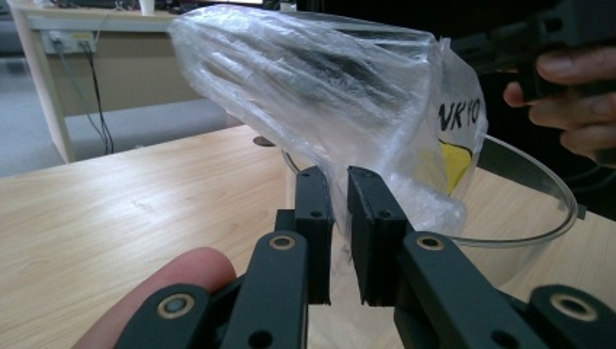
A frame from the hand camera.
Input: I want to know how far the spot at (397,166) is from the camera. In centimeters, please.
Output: 16.3 cm
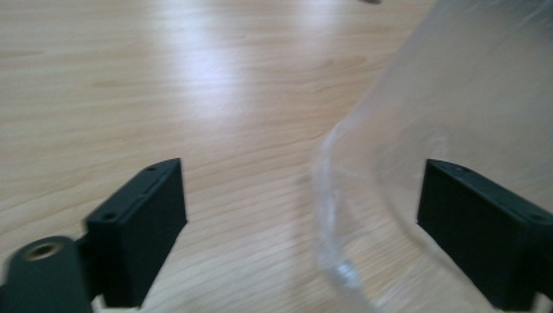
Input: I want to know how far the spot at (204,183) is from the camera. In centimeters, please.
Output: 17.0 cm
